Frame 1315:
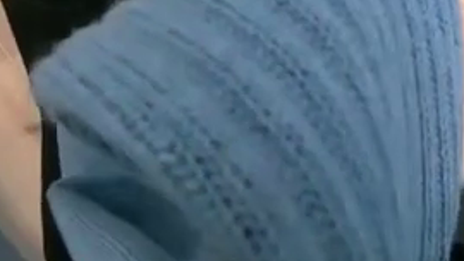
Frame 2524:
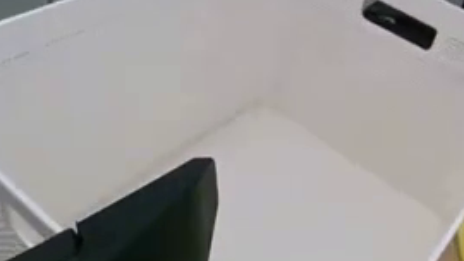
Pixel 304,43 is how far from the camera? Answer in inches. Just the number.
23.3
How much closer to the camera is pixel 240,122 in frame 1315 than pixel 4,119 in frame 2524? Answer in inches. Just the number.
13.6
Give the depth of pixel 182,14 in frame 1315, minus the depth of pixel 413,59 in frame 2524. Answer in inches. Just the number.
-17.6
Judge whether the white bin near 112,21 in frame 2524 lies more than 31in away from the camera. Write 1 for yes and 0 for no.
0
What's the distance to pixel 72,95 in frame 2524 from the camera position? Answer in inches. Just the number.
17.5
